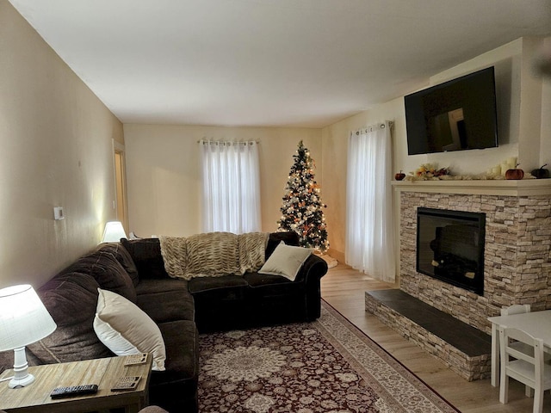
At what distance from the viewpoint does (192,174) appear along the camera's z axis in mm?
6602

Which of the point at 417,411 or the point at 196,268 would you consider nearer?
the point at 417,411

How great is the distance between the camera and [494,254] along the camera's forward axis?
9.61ft

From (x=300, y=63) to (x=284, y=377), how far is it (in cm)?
263

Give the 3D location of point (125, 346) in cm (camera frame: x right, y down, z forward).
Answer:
(-83, 78, 198)

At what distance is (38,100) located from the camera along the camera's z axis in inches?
94.8

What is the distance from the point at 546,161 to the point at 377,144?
2.42m

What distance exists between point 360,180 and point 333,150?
133cm

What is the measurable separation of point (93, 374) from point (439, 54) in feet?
11.2

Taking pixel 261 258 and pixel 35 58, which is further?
pixel 261 258

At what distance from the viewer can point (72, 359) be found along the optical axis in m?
1.90

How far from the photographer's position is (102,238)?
4.16 metres

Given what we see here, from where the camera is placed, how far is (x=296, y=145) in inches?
278

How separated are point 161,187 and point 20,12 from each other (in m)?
4.40

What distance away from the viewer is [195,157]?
21.6 ft

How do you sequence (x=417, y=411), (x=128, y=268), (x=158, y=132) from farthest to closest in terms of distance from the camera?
1. (x=158, y=132)
2. (x=128, y=268)
3. (x=417, y=411)

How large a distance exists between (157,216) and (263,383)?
175 inches

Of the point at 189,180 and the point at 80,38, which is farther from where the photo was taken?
the point at 189,180

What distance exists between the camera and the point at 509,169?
278cm

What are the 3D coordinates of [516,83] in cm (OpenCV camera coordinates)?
(194, -99, 287)

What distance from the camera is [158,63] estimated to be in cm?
309

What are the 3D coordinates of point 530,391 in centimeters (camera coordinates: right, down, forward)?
(175, 127, 245)

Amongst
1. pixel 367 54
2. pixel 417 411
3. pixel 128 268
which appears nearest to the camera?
pixel 417 411
